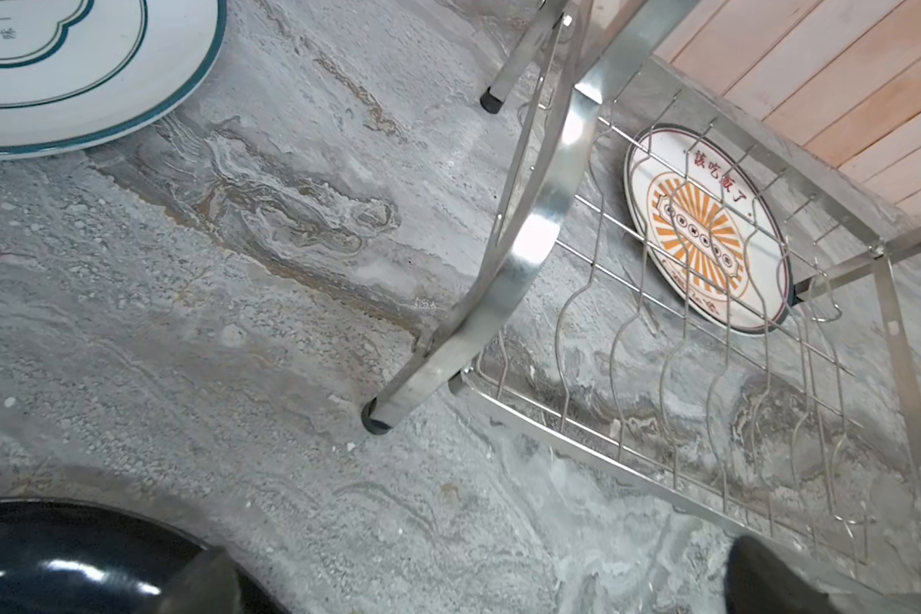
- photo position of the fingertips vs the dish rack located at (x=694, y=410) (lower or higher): lower
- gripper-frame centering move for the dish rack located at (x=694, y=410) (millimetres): 148 to the right, then 141 down
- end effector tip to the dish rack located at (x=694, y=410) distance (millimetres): 291
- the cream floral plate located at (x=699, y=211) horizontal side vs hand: right
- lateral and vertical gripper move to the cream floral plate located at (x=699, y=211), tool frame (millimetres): 191 to the right, then 59 down
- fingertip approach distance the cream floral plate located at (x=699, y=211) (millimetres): 345
